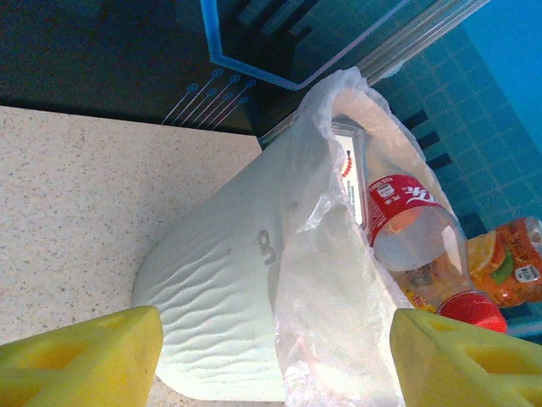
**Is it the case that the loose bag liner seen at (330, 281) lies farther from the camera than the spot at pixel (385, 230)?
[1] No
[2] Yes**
[1]

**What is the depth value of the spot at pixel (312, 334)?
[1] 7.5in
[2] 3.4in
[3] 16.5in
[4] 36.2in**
[1]

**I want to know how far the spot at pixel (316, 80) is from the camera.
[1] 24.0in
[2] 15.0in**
[1]

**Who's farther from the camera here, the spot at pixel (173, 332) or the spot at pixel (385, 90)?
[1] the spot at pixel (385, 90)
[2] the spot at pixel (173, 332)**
[1]

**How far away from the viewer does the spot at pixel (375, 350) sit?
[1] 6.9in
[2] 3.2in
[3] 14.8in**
[1]

